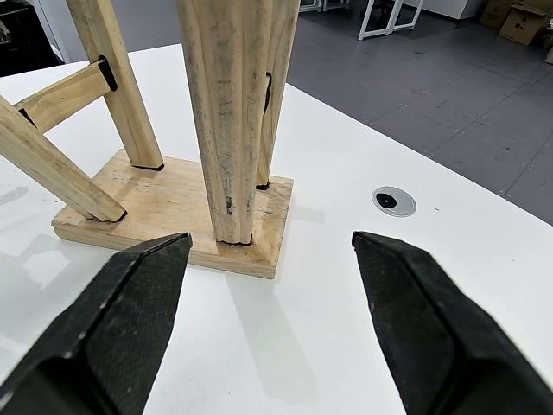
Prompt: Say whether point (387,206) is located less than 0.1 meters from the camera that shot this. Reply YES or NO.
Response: NO

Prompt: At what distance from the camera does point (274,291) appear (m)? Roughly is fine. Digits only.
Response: 0.26

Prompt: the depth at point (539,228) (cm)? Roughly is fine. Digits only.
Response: 35

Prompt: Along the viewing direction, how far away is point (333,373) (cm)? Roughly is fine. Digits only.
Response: 22

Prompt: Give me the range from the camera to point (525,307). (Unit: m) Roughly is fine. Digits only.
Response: 0.28

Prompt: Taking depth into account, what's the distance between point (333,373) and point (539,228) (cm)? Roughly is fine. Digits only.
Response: 35

